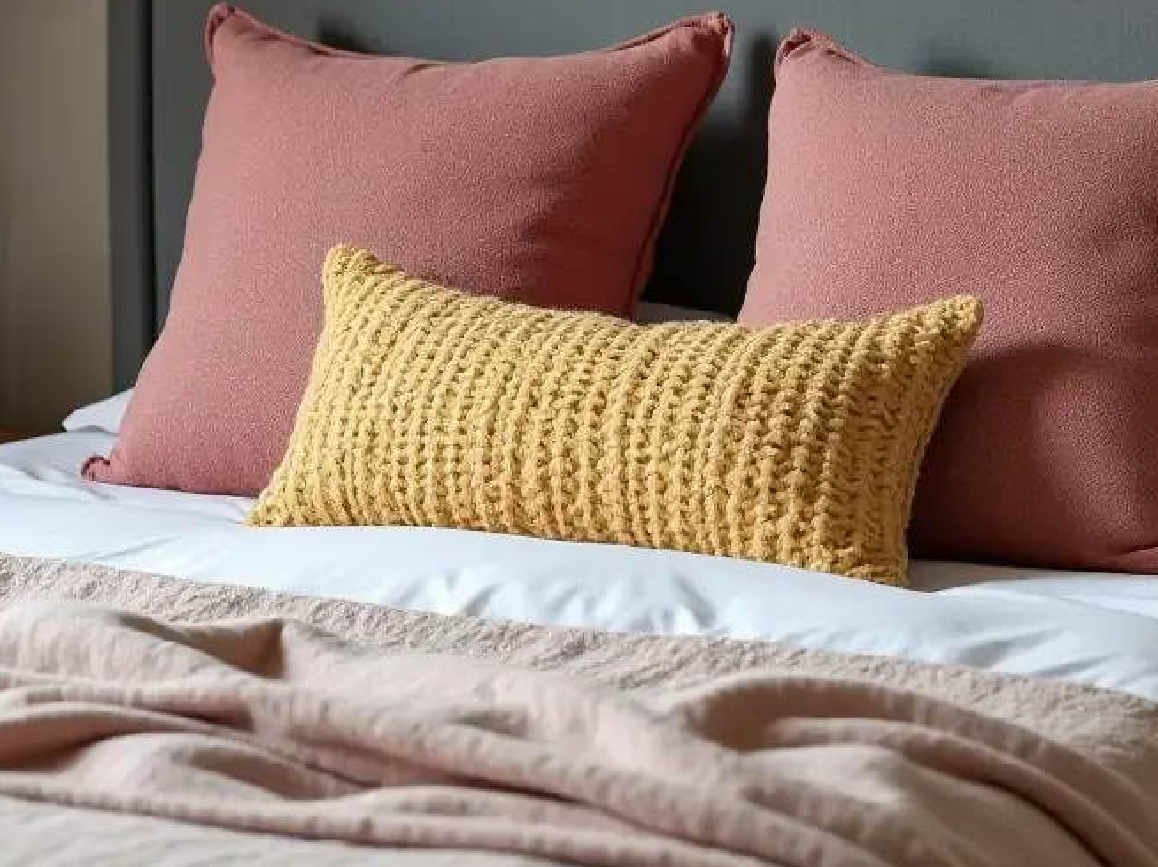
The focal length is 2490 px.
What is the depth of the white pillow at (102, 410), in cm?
276.2
